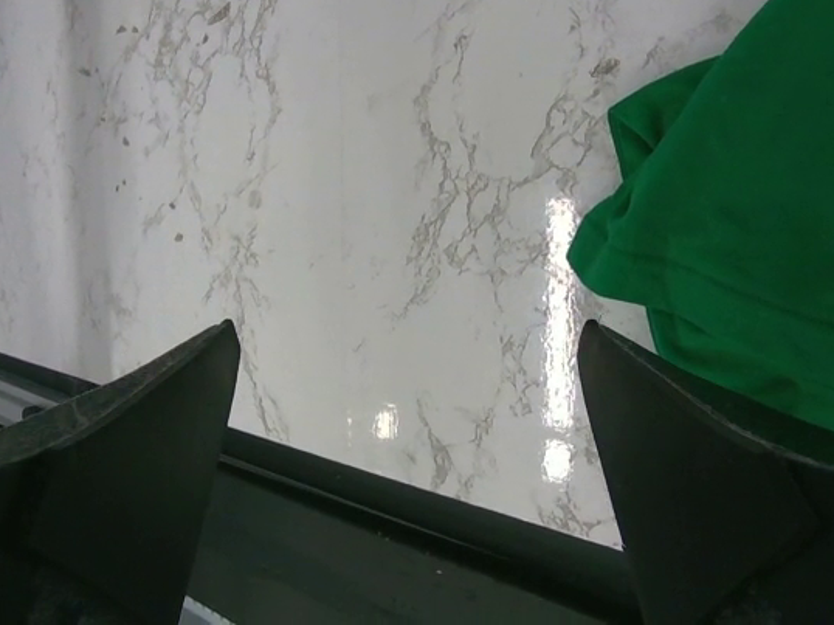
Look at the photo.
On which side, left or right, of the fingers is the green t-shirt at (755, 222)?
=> right
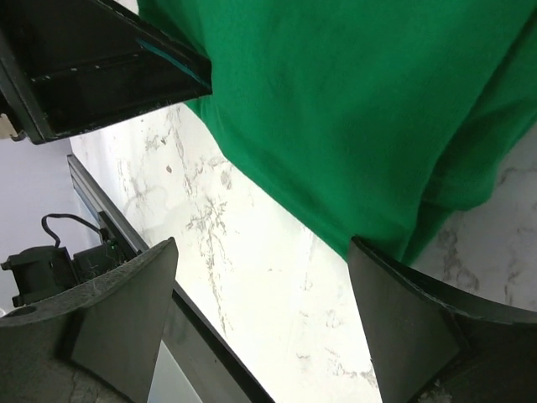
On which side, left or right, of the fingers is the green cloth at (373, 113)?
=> right
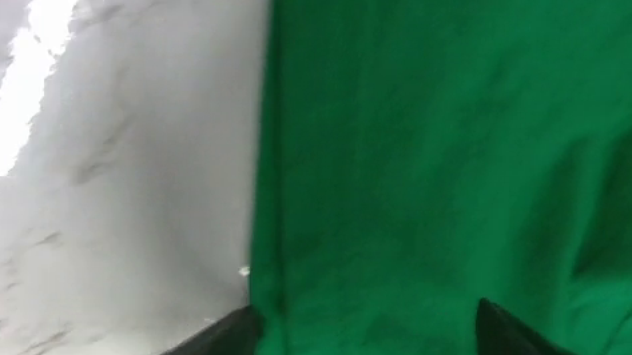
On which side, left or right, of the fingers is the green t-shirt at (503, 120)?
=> right
